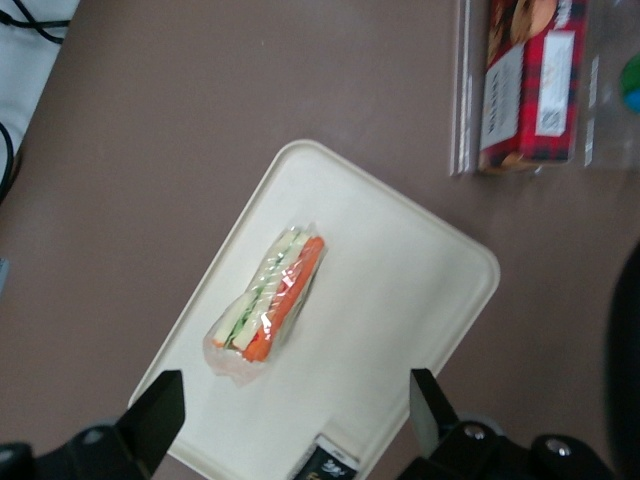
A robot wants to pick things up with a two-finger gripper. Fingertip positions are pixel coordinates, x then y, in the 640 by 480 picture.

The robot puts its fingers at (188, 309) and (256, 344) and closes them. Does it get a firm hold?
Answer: No

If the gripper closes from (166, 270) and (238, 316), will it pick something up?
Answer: No

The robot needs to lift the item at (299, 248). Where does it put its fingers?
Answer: [[209, 301], [290, 356]]

